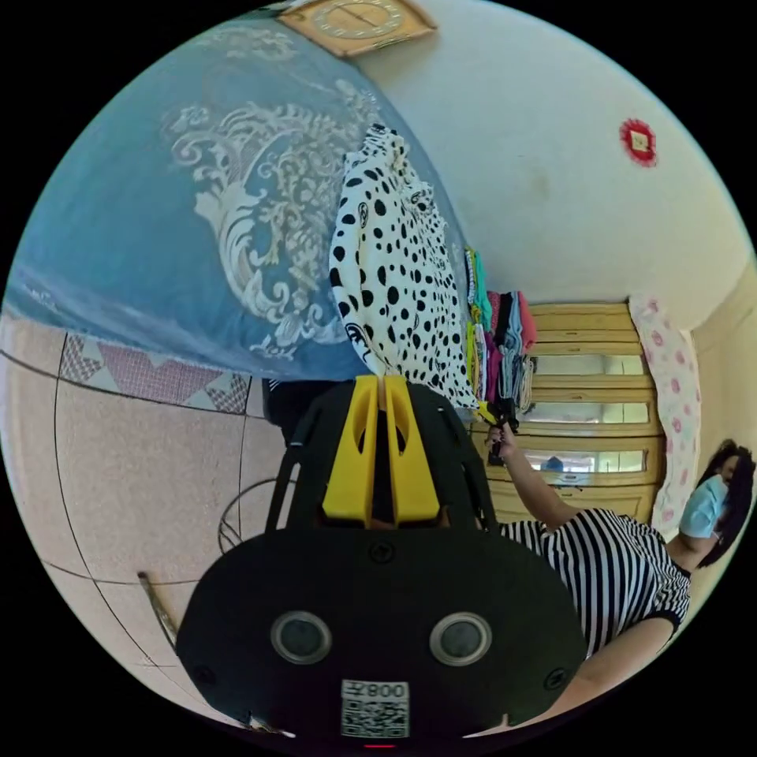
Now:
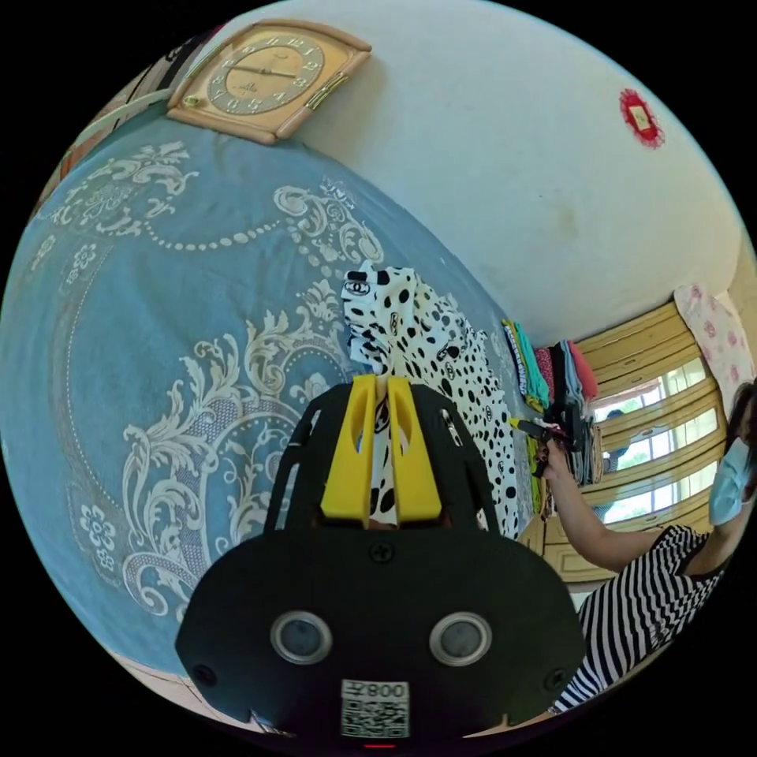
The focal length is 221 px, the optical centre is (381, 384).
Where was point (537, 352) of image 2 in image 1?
[489, 291]
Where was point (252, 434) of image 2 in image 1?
[307, 142]
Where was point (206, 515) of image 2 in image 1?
[269, 146]
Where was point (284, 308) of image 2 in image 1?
[334, 120]
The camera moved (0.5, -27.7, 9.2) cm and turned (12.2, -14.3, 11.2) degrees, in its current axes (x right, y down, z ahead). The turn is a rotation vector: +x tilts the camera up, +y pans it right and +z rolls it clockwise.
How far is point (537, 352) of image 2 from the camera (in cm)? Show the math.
In image 1: (489, 291)
Lens distortion: too large to triangulate
Depth by eye ≈ 99.0 cm
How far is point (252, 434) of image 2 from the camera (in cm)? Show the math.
In image 1: (307, 142)
Lens distortion: too large to triangulate
Depth by eye ≈ 15.1 cm
